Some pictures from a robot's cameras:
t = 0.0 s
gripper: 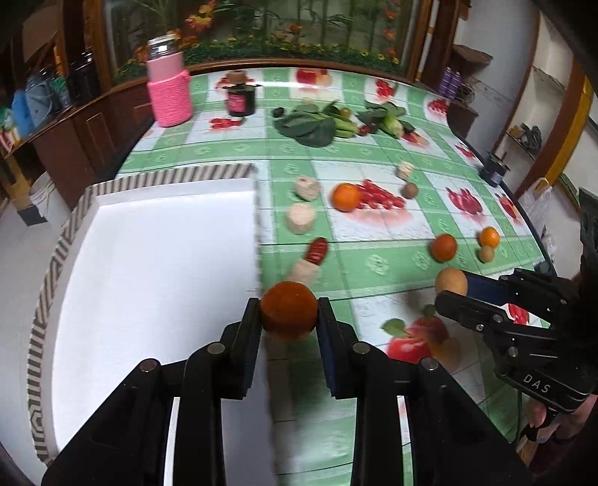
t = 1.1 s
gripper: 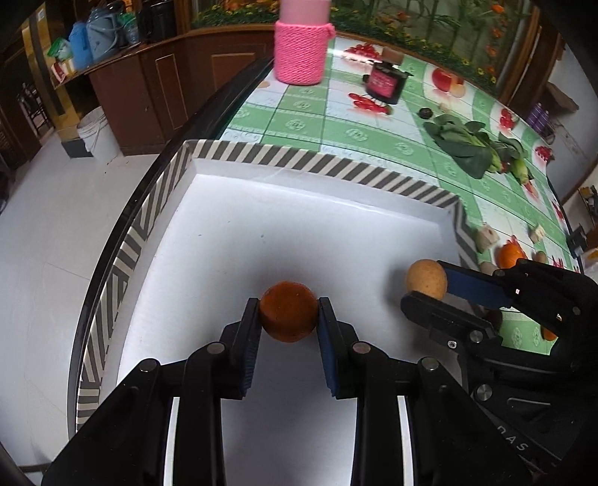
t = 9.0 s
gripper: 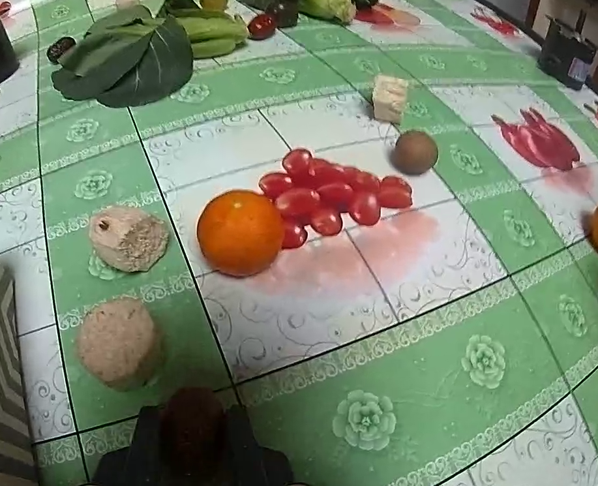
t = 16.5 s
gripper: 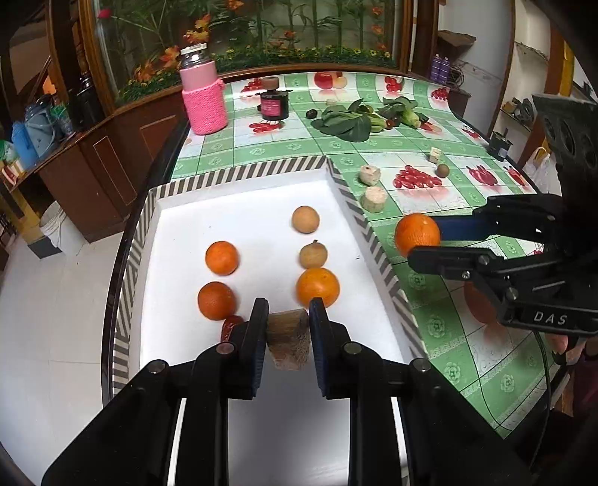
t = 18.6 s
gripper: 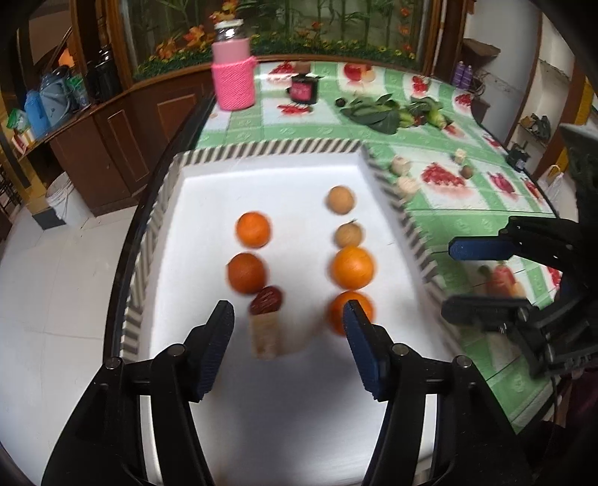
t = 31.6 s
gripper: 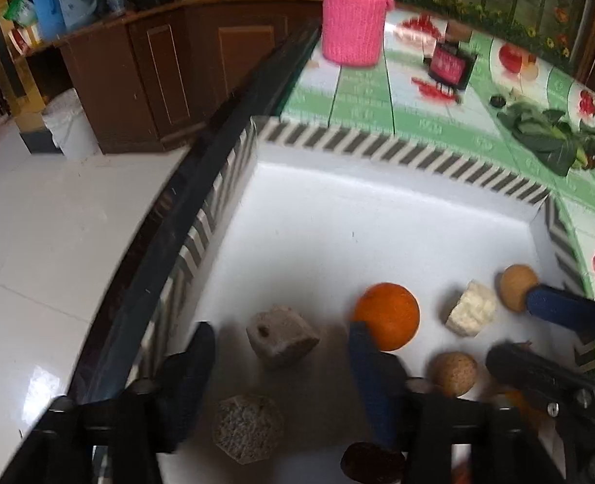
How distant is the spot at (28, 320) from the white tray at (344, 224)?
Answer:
132.4 cm
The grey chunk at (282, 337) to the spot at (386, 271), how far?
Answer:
7.8 cm
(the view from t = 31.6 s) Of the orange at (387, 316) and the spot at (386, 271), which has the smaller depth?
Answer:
the orange at (387, 316)
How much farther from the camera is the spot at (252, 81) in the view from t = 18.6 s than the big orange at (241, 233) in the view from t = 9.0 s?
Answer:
21.7 cm
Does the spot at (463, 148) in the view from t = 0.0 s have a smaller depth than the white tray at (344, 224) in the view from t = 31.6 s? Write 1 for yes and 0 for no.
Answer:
0
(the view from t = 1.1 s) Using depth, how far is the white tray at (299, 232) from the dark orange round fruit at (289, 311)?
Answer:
6.9 cm
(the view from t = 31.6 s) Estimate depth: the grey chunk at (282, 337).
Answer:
10.7 cm
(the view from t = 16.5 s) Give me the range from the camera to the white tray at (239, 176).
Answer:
26.0 cm
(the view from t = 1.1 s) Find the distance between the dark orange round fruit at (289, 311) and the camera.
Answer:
10.4 cm
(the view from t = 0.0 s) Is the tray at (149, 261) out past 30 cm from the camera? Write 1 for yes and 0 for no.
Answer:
0
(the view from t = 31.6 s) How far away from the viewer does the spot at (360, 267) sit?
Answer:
16.1 cm
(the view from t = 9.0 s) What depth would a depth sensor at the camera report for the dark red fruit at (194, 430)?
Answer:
10.5 cm
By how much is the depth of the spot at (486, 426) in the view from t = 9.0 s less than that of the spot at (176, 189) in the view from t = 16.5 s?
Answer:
12.3 cm
